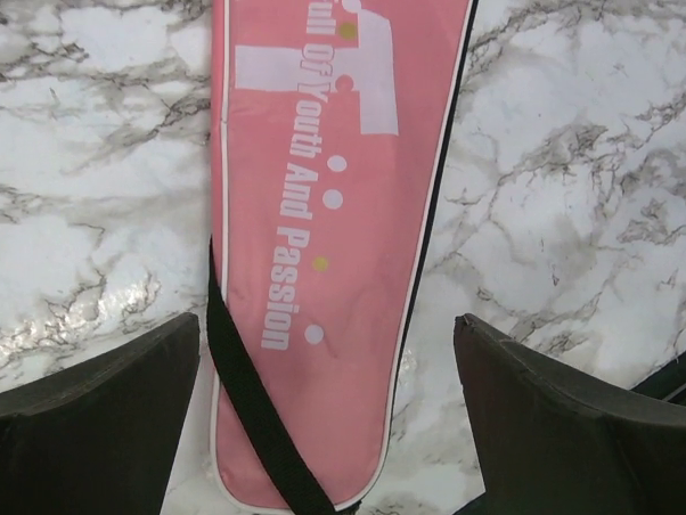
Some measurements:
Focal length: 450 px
point column 197, row 446 depth estimate: 248 millimeters
point column 663, row 105 depth estimate: 421 millimeters
point column 150, row 111 depth estimate: 267 millimeters
point column 505, row 409 depth estimate: 103 millimeters
point column 25, row 41 depth estimate: 251 millimeters
